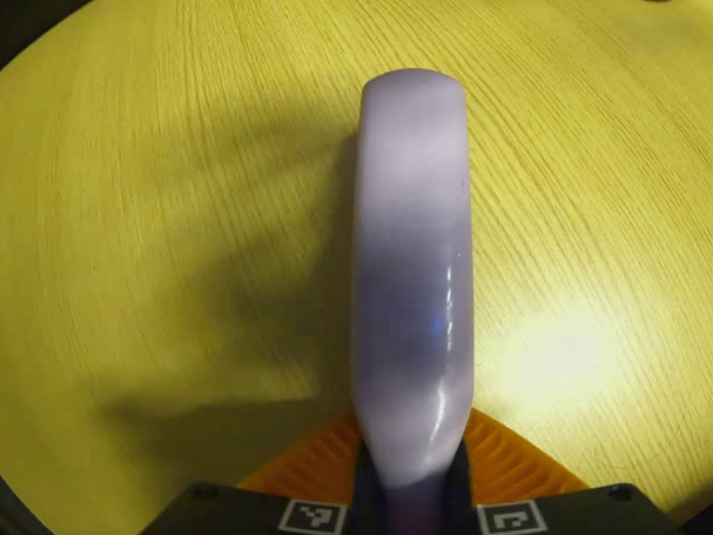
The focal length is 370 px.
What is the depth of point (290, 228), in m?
0.150
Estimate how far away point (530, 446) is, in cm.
10.0
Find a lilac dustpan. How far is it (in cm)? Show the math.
Pixel: (411, 260)
Opposite edges: (352, 362), (471, 362)
Size in the image = 471 - 352 = 119 px
True size: about 3.4 cm
Distance = focal length * true size / size in the image = 370 * 3.4 / 119 = 10.6 cm
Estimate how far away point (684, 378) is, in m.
0.138
